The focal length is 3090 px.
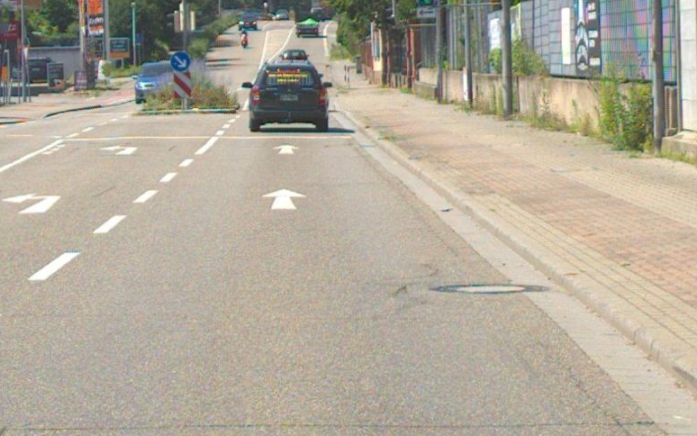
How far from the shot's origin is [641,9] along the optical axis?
1892 inches

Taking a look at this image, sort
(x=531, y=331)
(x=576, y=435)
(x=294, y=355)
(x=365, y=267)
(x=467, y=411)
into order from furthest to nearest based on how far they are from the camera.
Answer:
(x=365, y=267) → (x=531, y=331) → (x=294, y=355) → (x=467, y=411) → (x=576, y=435)

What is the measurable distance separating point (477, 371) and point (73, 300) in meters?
4.85

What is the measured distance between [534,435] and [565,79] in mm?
48423

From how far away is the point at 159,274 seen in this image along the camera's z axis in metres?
21.3

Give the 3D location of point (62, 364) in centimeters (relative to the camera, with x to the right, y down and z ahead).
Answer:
(-139, 71, 1504)

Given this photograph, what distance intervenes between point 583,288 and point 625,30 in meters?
30.6

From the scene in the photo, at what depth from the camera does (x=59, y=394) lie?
13779 mm

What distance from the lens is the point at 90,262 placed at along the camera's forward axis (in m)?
22.6

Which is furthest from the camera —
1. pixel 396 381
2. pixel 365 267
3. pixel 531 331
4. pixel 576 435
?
pixel 365 267

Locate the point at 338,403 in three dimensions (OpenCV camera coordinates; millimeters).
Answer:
(-45, 787, 13289)

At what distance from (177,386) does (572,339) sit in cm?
281

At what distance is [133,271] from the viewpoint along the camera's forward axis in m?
21.6

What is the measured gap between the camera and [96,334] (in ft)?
54.8

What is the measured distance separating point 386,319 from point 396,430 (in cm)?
484

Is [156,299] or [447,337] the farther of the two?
[156,299]

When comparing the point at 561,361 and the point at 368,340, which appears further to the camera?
the point at 368,340

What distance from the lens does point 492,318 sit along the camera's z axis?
17581 millimetres

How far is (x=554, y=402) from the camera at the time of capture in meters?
13.4

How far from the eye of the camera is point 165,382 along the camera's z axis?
14225 millimetres

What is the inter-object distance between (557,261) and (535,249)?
1560mm

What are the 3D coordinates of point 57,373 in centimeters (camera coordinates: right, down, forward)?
(-139, 74, 1476)
